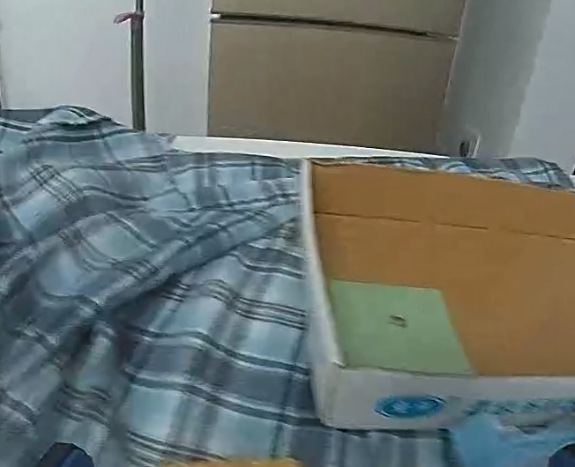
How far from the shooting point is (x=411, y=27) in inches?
41.81

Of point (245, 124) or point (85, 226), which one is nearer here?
point (85, 226)

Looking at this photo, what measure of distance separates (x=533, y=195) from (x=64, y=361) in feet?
1.077

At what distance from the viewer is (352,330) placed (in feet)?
0.877

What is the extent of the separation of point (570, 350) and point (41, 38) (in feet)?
5.280

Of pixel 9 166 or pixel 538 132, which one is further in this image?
pixel 538 132

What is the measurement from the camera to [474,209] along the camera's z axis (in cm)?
37.4

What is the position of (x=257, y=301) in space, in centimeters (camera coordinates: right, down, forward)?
(-1.6, 3.8, 29.9)

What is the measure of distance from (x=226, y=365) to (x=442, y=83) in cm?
104.1

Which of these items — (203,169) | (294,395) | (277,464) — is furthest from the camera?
(203,169)

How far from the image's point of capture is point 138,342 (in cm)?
26.0

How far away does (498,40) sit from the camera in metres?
1.378

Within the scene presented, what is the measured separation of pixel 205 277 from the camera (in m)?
0.307

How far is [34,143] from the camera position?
34.8cm

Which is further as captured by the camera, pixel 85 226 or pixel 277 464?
pixel 85 226

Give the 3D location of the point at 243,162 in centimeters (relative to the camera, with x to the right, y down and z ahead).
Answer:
(-3.4, -5.5, 41.4)

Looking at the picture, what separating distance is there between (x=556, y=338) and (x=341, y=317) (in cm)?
13.5

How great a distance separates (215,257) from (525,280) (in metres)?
0.202

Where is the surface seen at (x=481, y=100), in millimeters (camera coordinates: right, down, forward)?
(560, -401, 1484)

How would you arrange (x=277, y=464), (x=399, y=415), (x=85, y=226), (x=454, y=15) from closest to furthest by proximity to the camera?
(x=277, y=464) → (x=399, y=415) → (x=85, y=226) → (x=454, y=15)

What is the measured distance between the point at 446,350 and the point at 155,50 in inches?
57.89

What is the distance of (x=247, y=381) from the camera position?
249mm

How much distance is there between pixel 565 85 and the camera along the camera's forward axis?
123.6 cm
